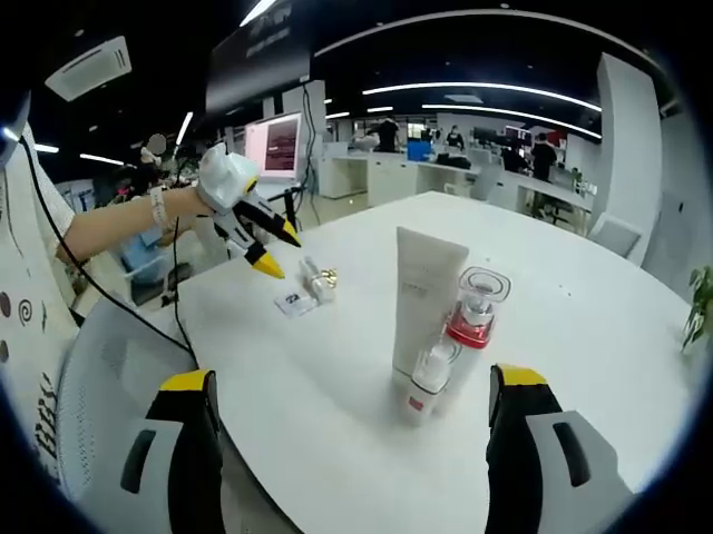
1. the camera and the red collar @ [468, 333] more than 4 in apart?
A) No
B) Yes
B
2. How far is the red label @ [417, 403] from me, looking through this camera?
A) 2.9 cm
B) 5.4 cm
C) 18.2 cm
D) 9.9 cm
C
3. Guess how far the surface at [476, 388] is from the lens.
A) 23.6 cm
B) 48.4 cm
A
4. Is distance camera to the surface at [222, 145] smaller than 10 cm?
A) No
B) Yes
A
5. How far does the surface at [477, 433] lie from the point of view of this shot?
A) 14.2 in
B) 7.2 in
B
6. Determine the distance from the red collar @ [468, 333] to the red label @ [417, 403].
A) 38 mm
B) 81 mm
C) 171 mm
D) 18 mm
B
